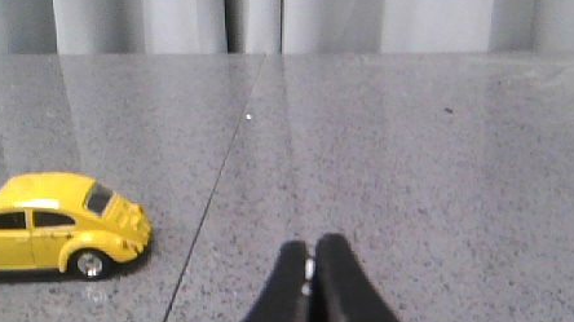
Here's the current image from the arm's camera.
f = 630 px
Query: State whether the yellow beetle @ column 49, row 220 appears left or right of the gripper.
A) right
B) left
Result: B)
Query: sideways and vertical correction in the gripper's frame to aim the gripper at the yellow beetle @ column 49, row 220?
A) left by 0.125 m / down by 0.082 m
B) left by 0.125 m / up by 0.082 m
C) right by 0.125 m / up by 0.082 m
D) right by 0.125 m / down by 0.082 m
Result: A)
